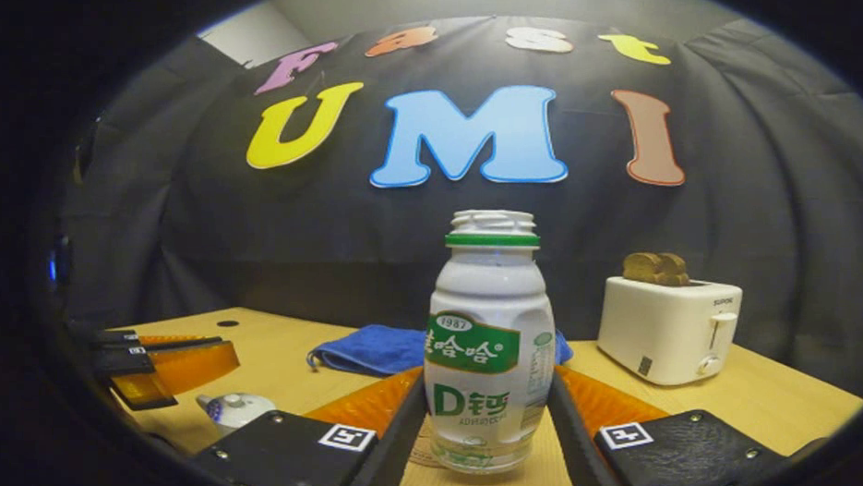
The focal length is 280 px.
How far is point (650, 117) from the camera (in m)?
0.382
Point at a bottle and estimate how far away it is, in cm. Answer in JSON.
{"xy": [489, 330], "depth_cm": 10.1}
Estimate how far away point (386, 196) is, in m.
0.495
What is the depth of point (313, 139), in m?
0.509
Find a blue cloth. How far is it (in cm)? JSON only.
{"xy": [378, 350], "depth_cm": 33.5}
